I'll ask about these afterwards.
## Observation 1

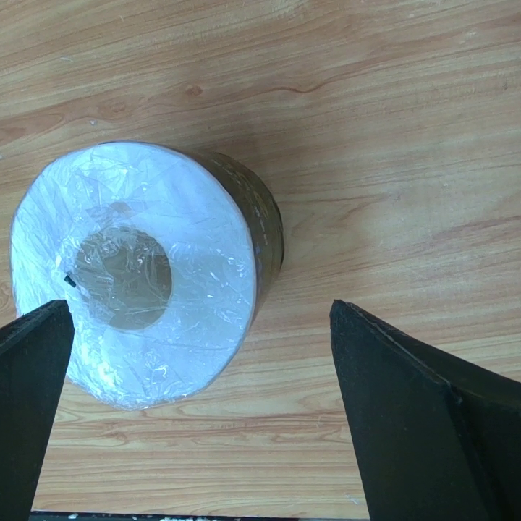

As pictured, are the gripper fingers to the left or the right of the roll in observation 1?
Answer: right
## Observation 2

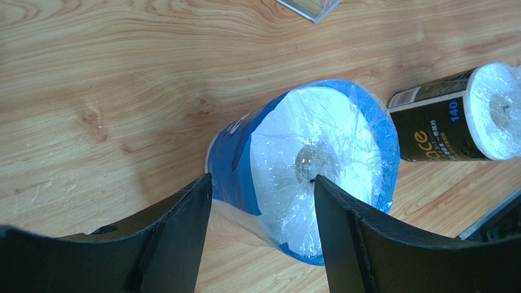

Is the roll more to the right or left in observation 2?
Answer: right
